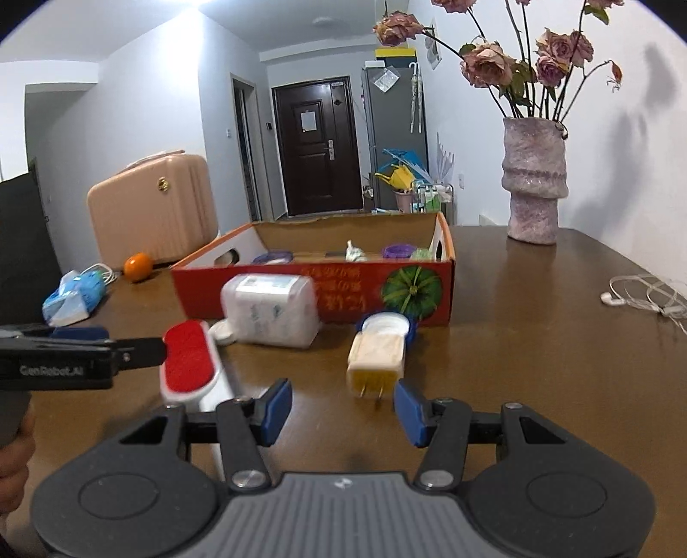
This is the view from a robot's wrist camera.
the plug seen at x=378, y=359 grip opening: 3.9cm.
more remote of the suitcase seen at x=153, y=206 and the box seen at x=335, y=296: The suitcase.
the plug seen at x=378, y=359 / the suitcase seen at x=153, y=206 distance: 60.2cm.
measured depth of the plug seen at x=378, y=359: 22.6cm.
